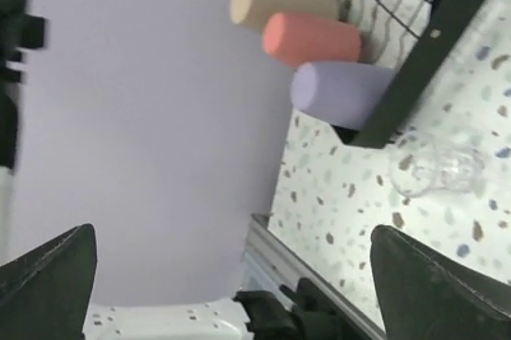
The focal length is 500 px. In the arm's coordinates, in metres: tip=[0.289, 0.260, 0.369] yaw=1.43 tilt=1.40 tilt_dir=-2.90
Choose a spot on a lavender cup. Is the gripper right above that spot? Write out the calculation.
Lavender cup: at (344, 88)
Going straight down, the gripper lands: right of the picture
Gap right in the picture ≈ -0.256 m
Gap up in the picture ≈ 0.209 m
Picture right, in the arm's axes = (cos(yaw), sin(yaw)) = (cos(1.43), sin(1.43)) = (0.140, 0.990)
Picture up, in the arm's axes = (-sin(yaw), cos(yaw)) = (-0.990, 0.140)
Move = gap right × picture right + gap up × picture up = -0.256 × (0.140, 0.990) + 0.209 × (-0.990, 0.140) = (-0.243, -0.224) m
Target = tip + move = (0.289, 0.260) + (-0.243, -0.224) = (0.046, 0.036) m
Length of the move = √((-0.243)² + (-0.224)²) = 0.330 m
Lined up (within 0.02 m)? 0.330 ≥ 0.02, so no
